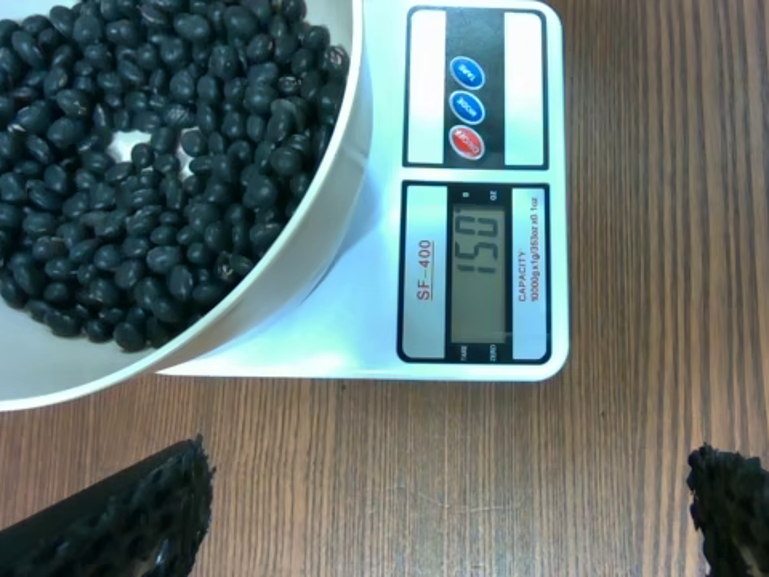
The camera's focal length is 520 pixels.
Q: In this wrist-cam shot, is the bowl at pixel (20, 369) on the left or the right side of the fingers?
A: left
